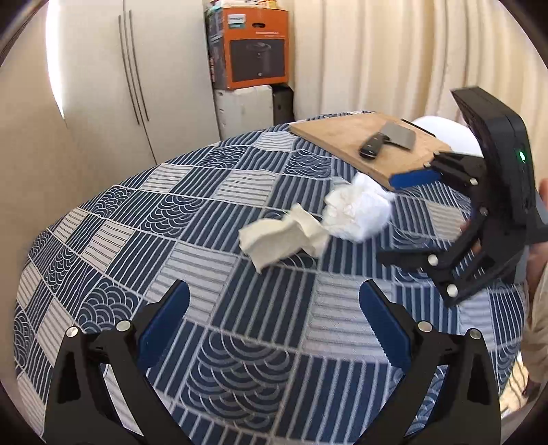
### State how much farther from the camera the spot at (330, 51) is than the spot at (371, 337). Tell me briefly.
Close to 66.4 cm.

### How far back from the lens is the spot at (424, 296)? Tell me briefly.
Roughly 15.7 cm.

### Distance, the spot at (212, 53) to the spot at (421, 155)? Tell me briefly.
About 129.7 cm, straight-line.

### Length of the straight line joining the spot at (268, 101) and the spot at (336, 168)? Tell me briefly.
Roughly 109.7 cm.

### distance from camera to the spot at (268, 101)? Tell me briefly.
It's about 116.7 cm away.

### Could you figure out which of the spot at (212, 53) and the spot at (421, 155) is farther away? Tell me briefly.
It would be the spot at (212, 53).

